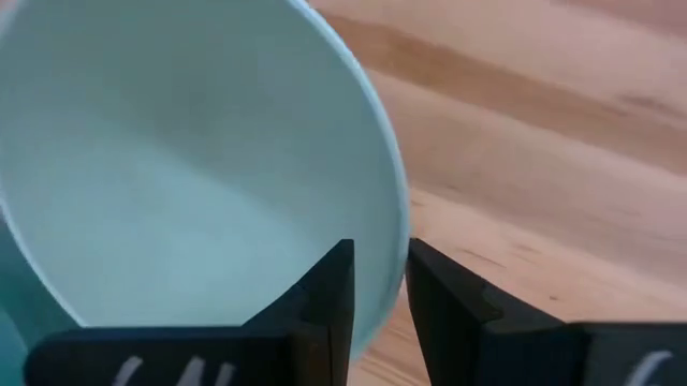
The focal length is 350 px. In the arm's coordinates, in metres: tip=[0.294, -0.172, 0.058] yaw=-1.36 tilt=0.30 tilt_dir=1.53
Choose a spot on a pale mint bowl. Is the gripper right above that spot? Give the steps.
Pale mint bowl: pixel (201, 159)
Spot straight below the gripper: (387, 245)
Error right in the image: about -0.086 m
Error up in the image: about 0.020 m
Image right, in the arm's axes = (cos(yaw), sin(yaw)) = (cos(-1.36), sin(-1.36)) = (0.209, -0.978)
Image up, in the arm's axes = (-sin(yaw), cos(yaw)) = (0.978, 0.209)
Move = error right * image right + error up * image up = -0.086 * (0.209, -0.978) + 0.020 * (0.978, 0.209) = (0.002, 0.088) m
Target = tip + move = (0.294, -0.172) + (0.002, 0.088) = (0.296, -0.084) m
Distance to move = sqrt(0.002^2 + 0.088^2) = 0.088 m
Lined up (within 0.02 m)? 0.088 >= 0.02, so no
